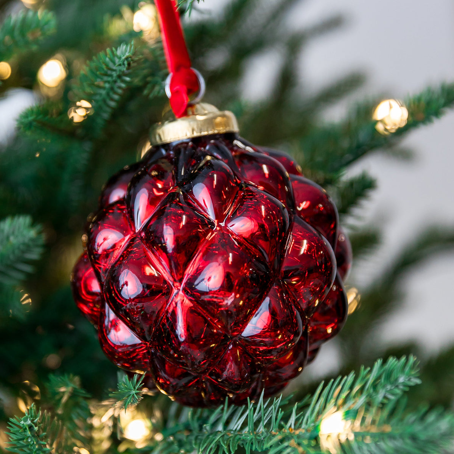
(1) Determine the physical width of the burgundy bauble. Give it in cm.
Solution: about 7.9 centimetres
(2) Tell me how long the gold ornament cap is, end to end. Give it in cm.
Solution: about 2.7 centimetres
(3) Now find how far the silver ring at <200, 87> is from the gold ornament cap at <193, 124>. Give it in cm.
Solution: about 1.9 centimetres
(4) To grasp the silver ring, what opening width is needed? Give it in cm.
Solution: about 1.3 centimetres
